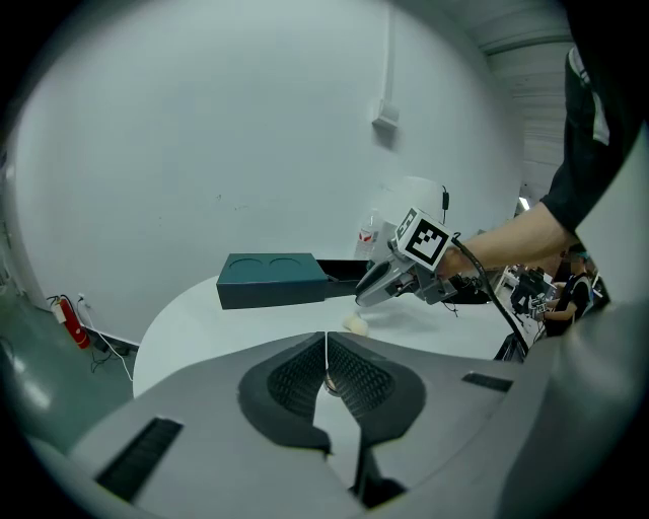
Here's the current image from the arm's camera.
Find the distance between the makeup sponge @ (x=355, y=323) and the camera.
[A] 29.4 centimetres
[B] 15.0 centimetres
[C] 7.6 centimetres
[A] 29.4 centimetres
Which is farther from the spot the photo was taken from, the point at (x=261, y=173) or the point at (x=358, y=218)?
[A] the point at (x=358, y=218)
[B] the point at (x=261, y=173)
[A] the point at (x=358, y=218)
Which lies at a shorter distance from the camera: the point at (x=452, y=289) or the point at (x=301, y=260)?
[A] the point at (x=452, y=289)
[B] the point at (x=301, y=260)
[A] the point at (x=452, y=289)
